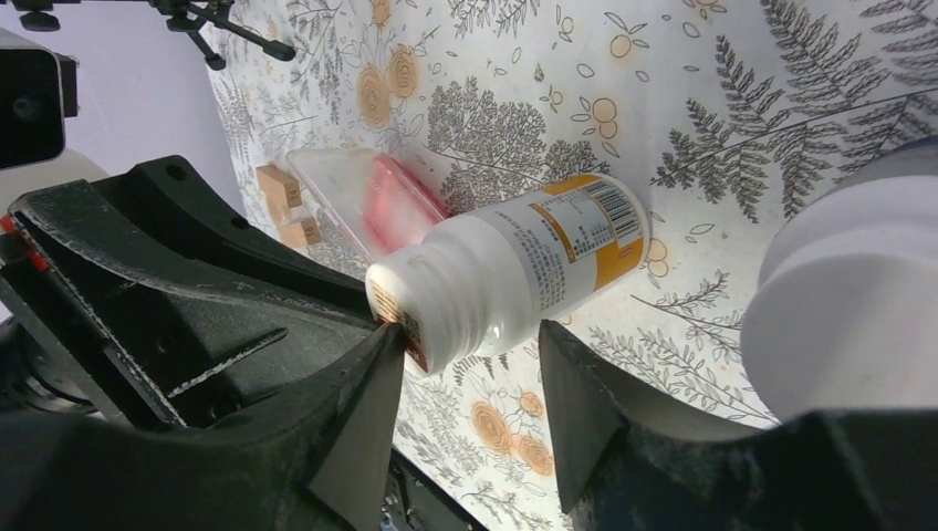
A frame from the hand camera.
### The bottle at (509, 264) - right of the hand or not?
Yep.

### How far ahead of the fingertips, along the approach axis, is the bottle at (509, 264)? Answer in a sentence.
Looking down the gripper's axis, the fingertips are behind the bottle at (509, 264) by 1.6 cm.

